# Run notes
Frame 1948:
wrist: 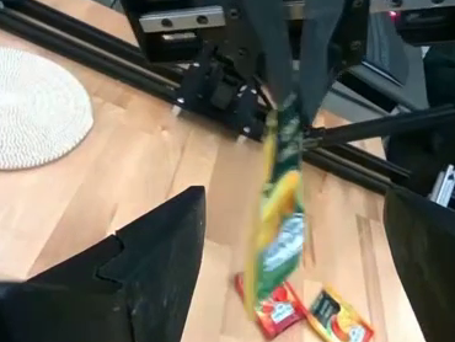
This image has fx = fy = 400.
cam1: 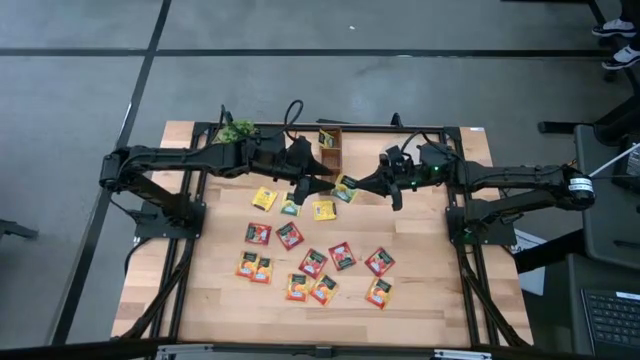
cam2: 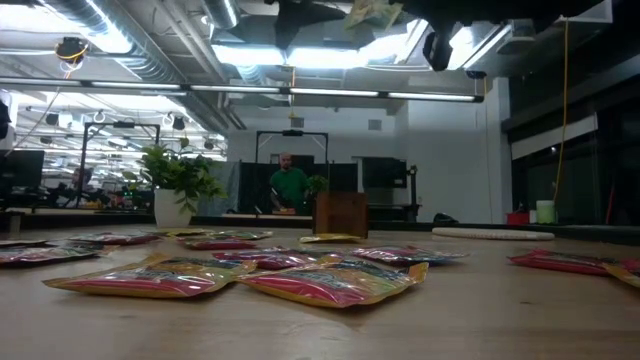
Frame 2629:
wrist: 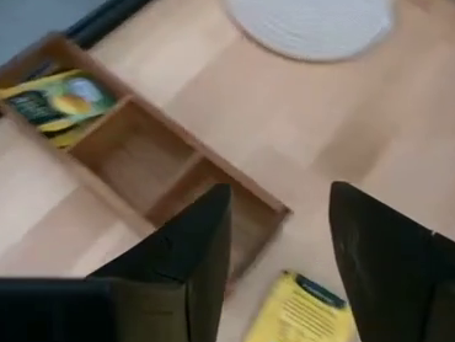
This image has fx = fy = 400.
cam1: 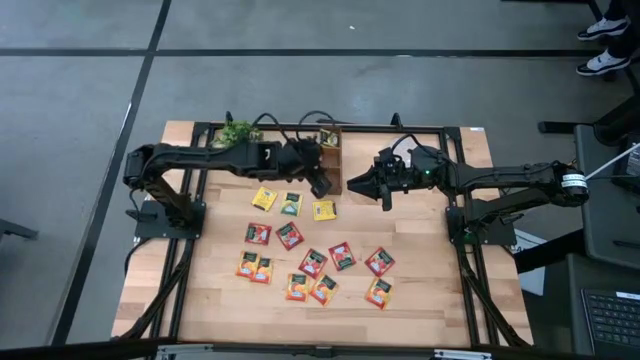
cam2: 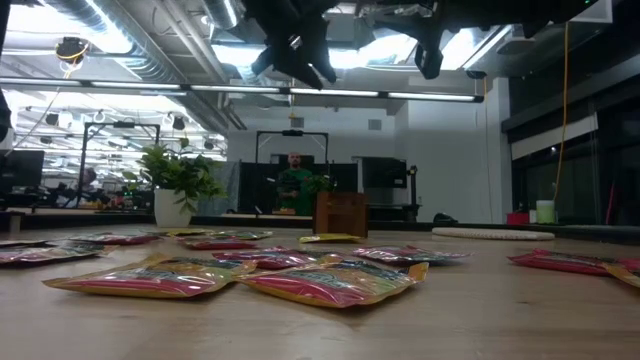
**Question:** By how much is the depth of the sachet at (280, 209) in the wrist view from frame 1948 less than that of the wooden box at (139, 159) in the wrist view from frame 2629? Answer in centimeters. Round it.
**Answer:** 21 centimetres.

